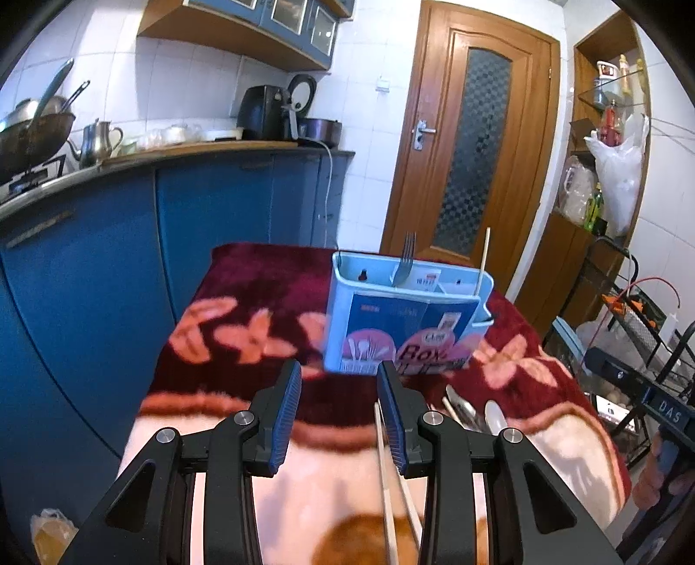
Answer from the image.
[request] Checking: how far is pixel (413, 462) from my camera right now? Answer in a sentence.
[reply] Pixel (413, 462) appears at a camera distance of 0.063 meters.
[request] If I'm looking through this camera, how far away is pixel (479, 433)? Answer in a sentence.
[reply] Seen from the camera, pixel (479, 433) lies at a depth of 0.072 meters.
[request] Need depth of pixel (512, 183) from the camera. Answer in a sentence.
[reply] From the viewpoint of this photo, pixel (512, 183) is 1.183 meters away.
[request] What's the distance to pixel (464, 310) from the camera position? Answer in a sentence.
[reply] Pixel (464, 310) is at a depth of 0.236 meters.
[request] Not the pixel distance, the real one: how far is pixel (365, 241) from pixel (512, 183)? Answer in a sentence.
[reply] The direct distance between pixel (365, 241) and pixel (512, 183) works out to 0.990 meters.
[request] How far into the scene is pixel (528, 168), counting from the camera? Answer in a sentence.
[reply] The range from the camera to pixel (528, 168) is 1.101 meters.
